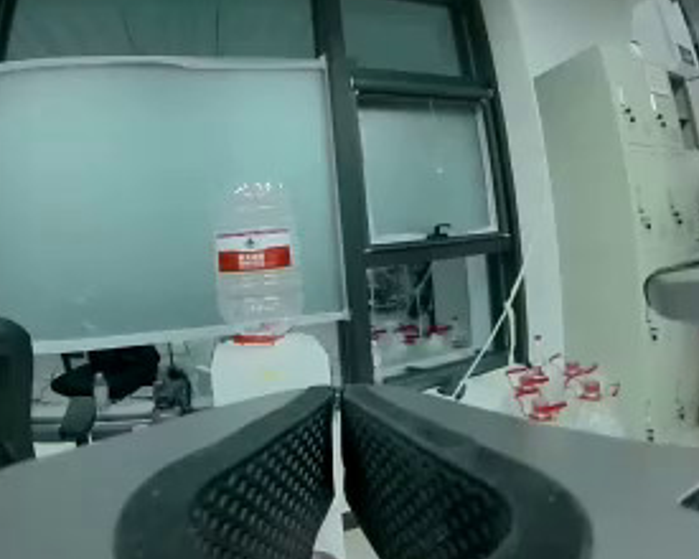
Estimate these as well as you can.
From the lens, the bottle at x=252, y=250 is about 94 cm away.
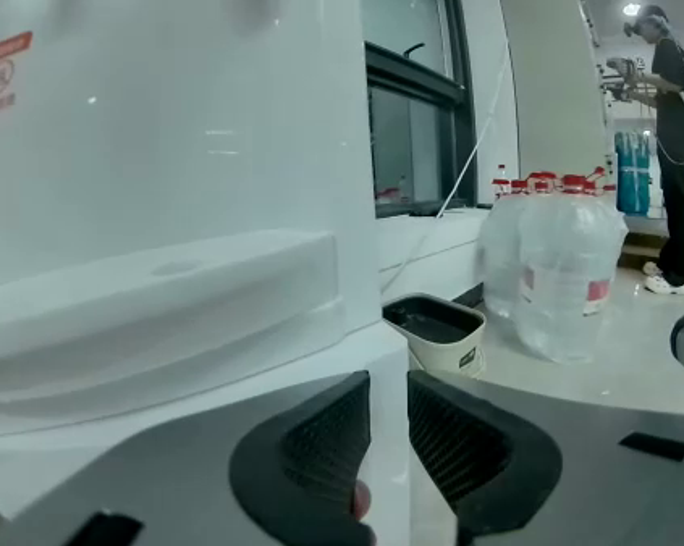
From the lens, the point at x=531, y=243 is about 55 cm away.
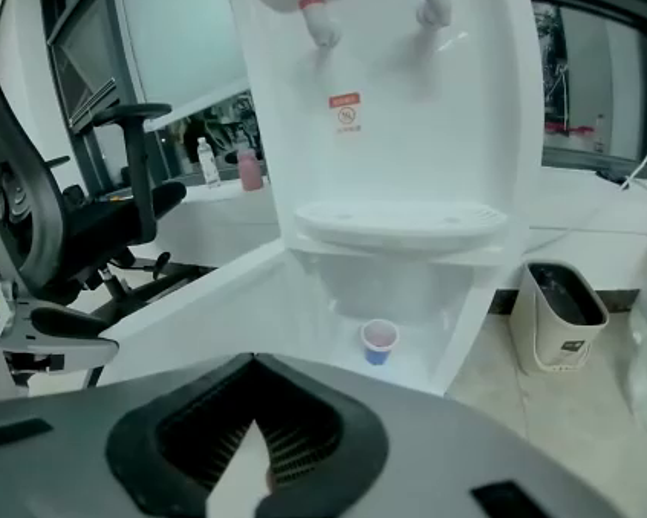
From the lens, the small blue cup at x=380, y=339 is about 48 cm away.
